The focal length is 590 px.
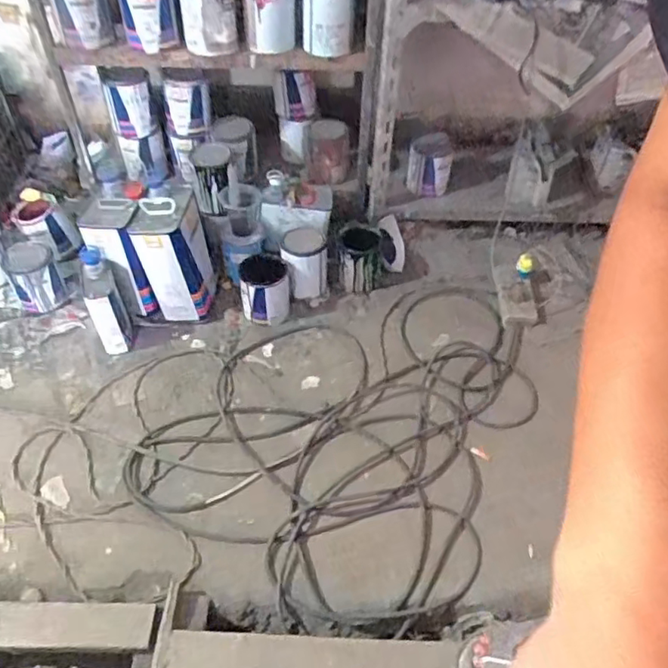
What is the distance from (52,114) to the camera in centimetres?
173.6

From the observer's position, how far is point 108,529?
1.024 m

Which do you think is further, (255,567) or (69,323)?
(69,323)

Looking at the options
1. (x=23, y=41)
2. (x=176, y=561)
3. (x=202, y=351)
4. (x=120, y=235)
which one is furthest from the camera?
(x=23, y=41)

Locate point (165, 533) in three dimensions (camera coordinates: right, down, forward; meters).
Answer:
(-0.290, 0.345, 1.022)

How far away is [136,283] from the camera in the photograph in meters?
1.247

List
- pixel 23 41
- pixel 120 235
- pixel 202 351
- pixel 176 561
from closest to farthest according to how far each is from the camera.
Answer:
pixel 176 561
pixel 120 235
pixel 202 351
pixel 23 41

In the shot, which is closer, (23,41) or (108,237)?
(108,237)

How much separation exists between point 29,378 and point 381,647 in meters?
0.873

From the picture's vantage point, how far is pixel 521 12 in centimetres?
114.5

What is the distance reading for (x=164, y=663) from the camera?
0.850 meters

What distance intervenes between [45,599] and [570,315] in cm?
116.1

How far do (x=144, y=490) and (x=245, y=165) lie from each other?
731 mm

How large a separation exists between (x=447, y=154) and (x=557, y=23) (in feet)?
1.338

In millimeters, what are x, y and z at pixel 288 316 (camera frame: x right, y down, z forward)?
(-103, -38, 1339)

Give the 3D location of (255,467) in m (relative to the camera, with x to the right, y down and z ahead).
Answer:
(-0.145, 0.248, 1.098)

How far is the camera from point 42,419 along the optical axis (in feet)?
3.851

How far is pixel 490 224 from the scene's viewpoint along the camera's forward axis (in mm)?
1518

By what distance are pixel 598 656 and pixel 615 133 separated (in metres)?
1.411

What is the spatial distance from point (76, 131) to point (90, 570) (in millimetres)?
1089

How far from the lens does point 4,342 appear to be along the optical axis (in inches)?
51.52

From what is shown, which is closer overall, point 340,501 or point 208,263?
point 340,501

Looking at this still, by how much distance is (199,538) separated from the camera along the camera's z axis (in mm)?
1017
